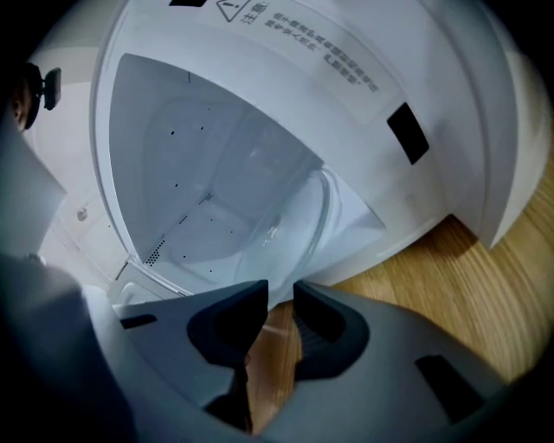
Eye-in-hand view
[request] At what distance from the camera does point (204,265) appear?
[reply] About 24.4 cm.
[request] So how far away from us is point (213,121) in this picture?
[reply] 17.3 cm, roughly.
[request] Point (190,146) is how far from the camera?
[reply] The depth is 17.3 cm.
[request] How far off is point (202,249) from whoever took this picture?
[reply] Roughly 26.3 cm.
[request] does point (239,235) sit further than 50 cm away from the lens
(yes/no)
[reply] No.
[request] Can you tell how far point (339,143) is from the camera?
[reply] 3.9 cm.
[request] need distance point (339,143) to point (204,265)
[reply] I get 30.1 cm.
